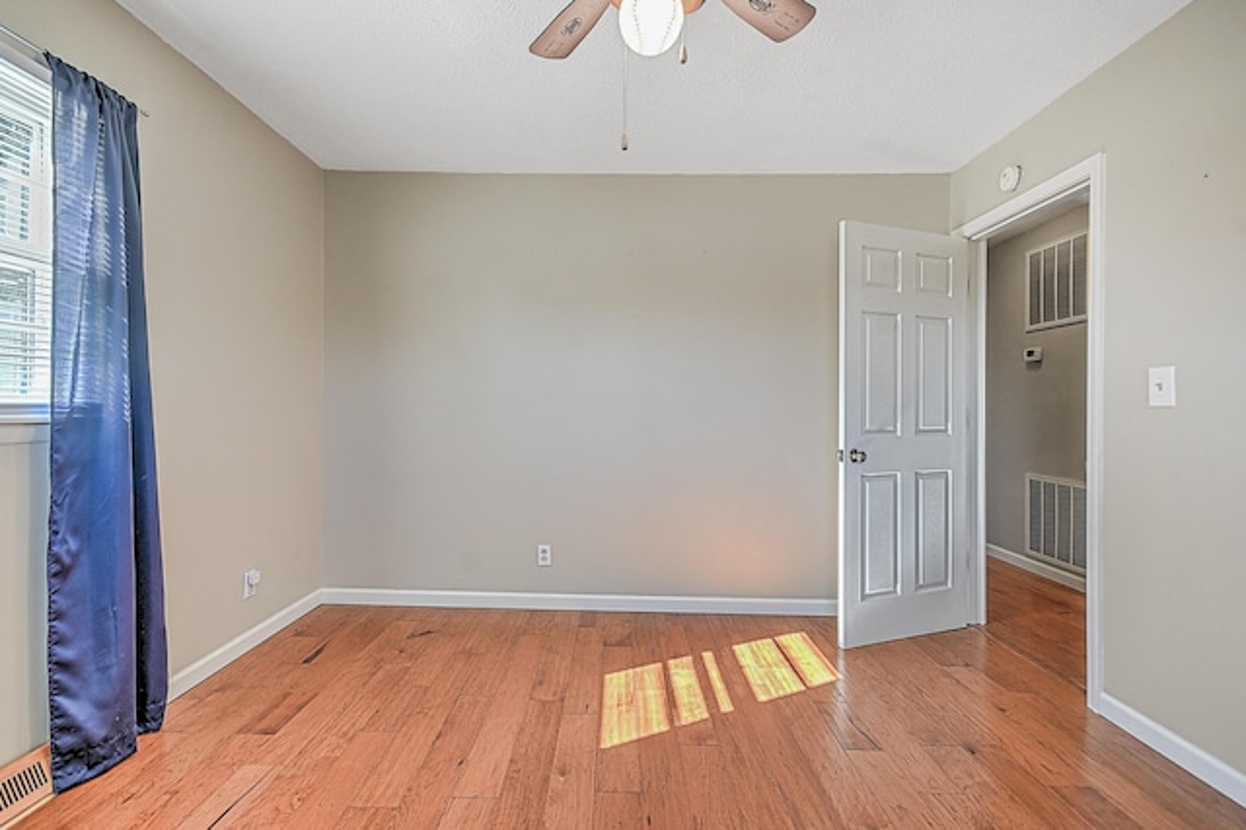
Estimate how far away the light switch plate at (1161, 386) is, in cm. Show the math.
Endpoints: (1161, 366), (1161, 407)
Physical span ≈ 13.9 cm
Span in the image = 407 − 366 = 41 px
Focal length ≈ 600 px
Depth = focal length × physical span / span in the image = 600 × 13.9 / 41 = 203.4 cm
